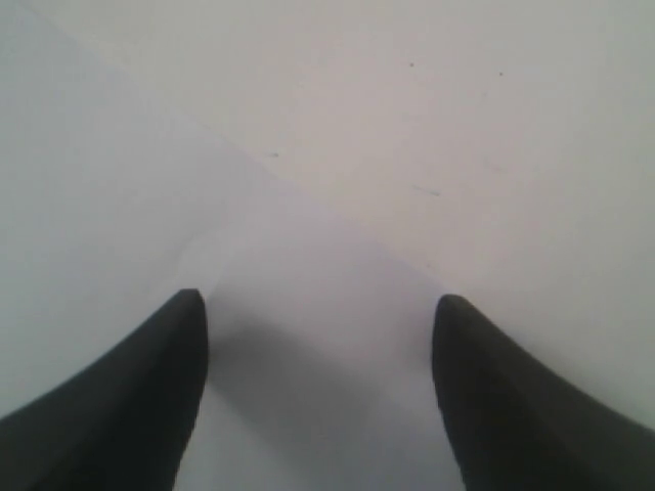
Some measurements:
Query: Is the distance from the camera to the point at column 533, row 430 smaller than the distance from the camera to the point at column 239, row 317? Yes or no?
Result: yes
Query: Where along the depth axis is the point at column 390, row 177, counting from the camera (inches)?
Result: 5.0 inches
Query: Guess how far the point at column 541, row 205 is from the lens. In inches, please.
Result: 5.0 inches
